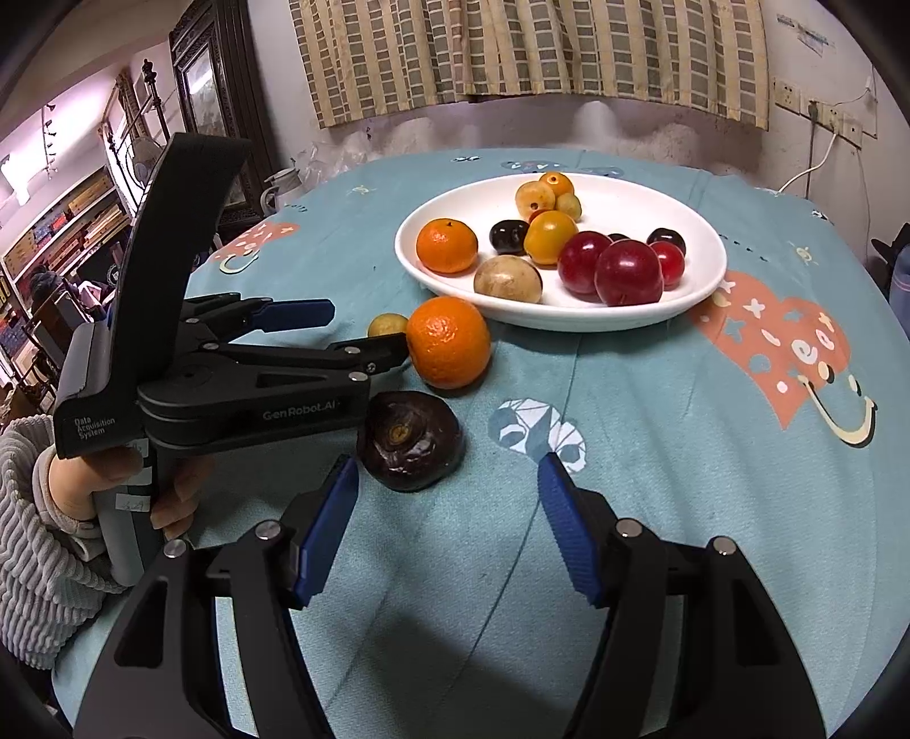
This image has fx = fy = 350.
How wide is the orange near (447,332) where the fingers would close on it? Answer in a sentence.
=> That'd be about 3.8 centimetres.
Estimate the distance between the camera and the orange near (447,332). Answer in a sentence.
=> The orange near (447,332) sits about 15.7 centimetres away.
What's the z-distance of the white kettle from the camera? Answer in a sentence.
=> It's about 87.0 centimetres away.
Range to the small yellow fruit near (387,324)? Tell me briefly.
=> 19.7 centimetres, roughly.
